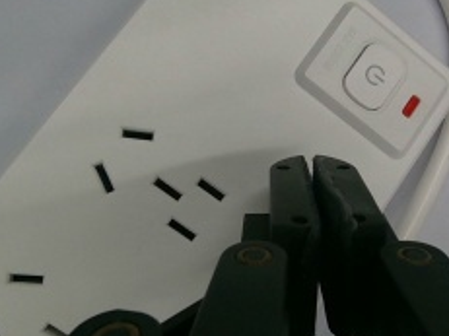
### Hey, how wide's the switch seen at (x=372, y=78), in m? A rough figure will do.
0.02 meters.

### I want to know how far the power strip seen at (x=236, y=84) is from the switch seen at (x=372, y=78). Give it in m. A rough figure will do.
0.04 meters.

